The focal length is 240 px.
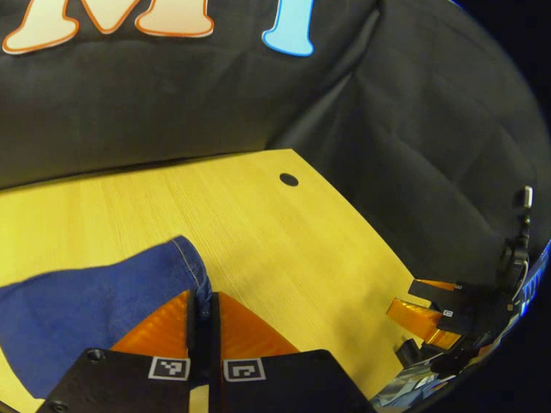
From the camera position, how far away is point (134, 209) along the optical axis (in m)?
0.319

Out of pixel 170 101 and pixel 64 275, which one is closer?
pixel 64 275

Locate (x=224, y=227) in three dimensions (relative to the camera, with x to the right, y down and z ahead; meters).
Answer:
(-0.082, 0.039, 0.370)

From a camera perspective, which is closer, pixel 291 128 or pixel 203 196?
pixel 203 196

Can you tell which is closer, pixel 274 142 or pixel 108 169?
pixel 108 169

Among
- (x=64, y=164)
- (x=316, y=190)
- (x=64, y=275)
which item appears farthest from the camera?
(x=316, y=190)

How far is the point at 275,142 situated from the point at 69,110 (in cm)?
50.5

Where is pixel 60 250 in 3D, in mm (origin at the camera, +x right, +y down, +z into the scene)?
(-282, 73, 211)

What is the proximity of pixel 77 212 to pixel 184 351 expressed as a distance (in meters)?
0.337

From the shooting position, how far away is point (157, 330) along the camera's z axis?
78mm

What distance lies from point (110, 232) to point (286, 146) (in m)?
0.530

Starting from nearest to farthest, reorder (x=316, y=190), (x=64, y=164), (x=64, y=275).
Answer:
(x=64, y=275), (x=64, y=164), (x=316, y=190)

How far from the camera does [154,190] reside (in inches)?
14.38

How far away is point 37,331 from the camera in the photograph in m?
0.099

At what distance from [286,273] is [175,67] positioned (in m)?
0.400

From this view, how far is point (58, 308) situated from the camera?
132mm

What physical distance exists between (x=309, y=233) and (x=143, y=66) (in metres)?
0.427

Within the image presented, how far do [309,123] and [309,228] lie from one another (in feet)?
1.260

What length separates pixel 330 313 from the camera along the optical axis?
1.068 feet

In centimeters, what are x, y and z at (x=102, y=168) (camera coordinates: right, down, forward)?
(-30.2, -7.9, 32.6)

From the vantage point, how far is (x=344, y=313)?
1.092 ft

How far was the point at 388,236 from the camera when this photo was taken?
766mm

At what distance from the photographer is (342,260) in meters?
0.420
